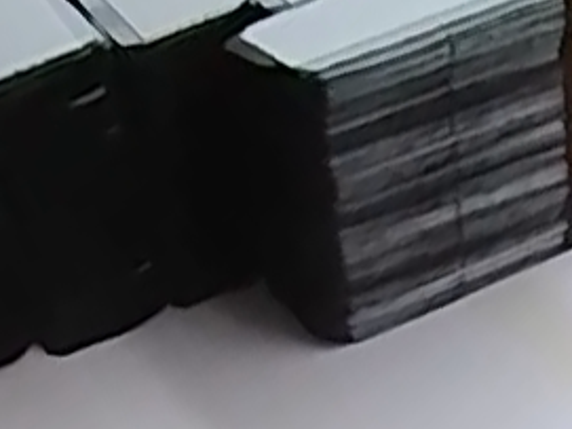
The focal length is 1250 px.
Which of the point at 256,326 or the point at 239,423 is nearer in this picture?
the point at 239,423

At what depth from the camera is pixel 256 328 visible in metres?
0.676

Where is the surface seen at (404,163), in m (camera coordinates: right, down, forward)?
(0.057, -0.024, 0.599)

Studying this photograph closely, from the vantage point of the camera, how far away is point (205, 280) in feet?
2.170

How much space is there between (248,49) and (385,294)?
0.466ft

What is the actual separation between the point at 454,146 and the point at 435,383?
0.377 ft

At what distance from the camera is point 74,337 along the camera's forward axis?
2.113 feet

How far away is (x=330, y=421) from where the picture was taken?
1.929ft

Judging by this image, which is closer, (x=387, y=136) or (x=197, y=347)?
(x=387, y=136)

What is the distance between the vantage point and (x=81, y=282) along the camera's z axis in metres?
0.610

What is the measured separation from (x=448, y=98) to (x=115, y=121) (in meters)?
0.168

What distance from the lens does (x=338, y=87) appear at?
559mm

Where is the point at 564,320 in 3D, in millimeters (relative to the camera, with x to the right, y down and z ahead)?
(143, 54, 640)

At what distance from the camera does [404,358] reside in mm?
619

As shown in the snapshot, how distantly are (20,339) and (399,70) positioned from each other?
9.09 inches

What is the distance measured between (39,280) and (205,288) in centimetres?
10.6

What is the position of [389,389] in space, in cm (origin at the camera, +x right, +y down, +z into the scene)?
(4.9, 8.3, 59.7)

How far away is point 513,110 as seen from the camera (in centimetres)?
61.9

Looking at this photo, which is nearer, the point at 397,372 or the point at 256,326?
the point at 397,372

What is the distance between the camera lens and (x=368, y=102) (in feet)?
1.871

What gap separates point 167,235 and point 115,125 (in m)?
0.064
